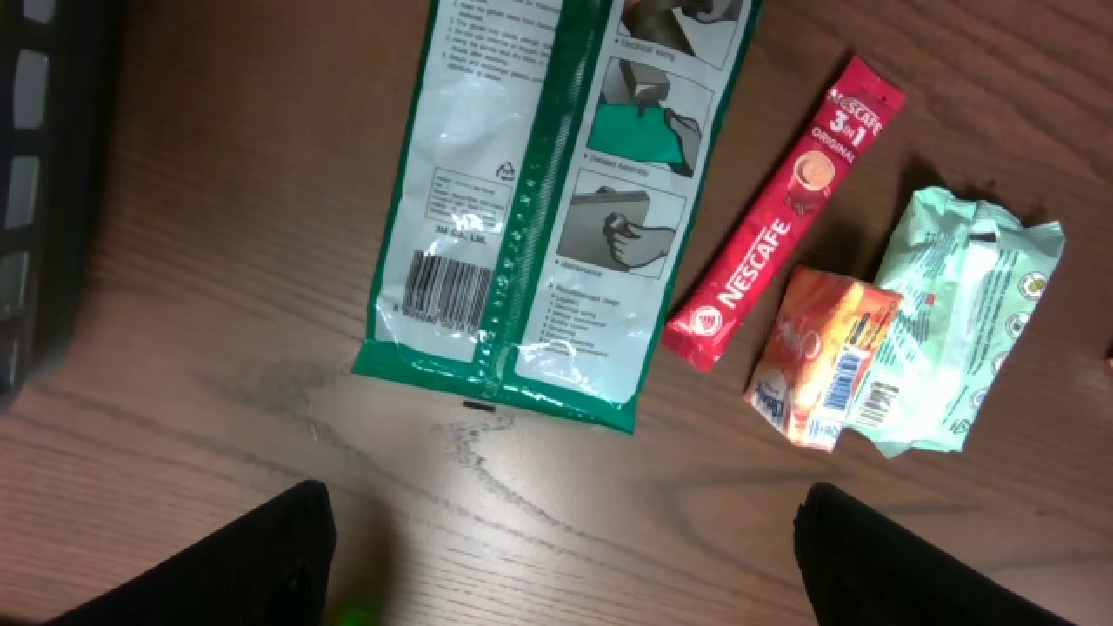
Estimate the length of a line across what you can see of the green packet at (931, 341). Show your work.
Physical size ≈ 12.9 cm
Endpoints: (880, 449), (996, 205)
Size in the image = √((996 - 880)² + (449 - 205)²) = 270 px
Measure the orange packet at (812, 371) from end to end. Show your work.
Physical size ≈ 7.1 cm
Endpoints: (787, 436), (849, 279)
Size in the image = √((849 - 787)² + (436 - 279)²) = 169 px
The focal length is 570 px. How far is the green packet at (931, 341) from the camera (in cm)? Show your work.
Distance from the camera = focal length × physical size / size in the image = 570 × 12.9 / 270 = 27.2 cm
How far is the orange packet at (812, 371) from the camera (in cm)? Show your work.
Distance from the camera = focal length × physical size / size in the image = 570 × 7.1 / 169 = 23.9 cm
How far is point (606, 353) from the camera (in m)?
0.264
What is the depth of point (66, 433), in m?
0.276
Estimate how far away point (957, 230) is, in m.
0.256
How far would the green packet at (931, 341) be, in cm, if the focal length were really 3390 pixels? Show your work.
Distance from the camera = focal length × physical size / size in the image = 3390 × 12.9 / 270 = 162.0 cm
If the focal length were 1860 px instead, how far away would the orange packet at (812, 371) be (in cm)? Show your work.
Distance from the camera = focal length × physical size / size in the image = 1860 × 7.1 / 169 = 78.1 cm
